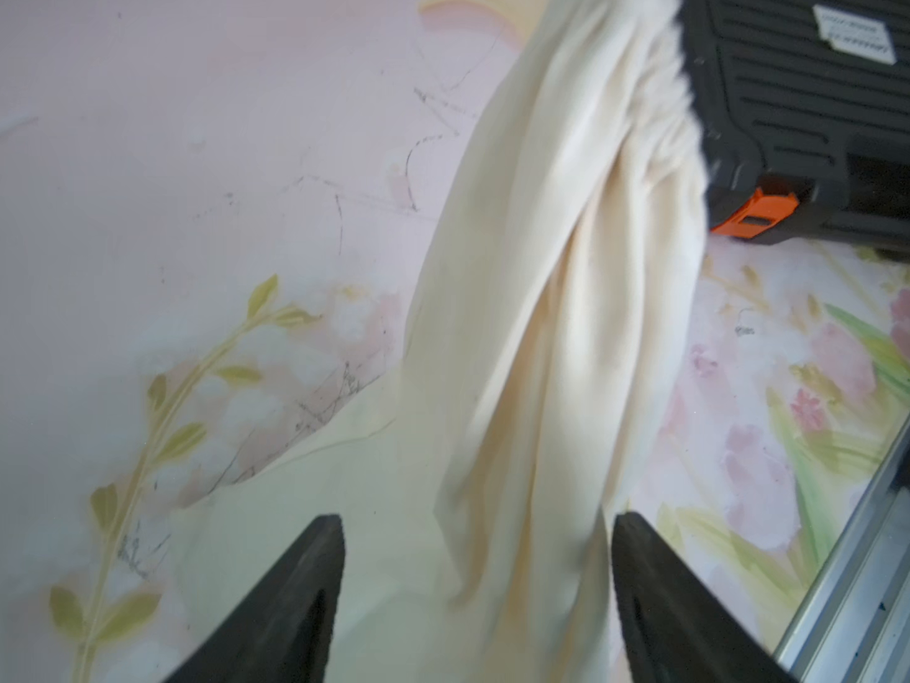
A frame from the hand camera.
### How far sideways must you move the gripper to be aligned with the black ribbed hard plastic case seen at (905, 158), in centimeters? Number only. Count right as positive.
+32.5

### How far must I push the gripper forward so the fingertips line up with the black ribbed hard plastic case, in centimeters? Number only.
26.5

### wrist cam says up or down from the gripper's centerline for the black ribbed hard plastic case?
up

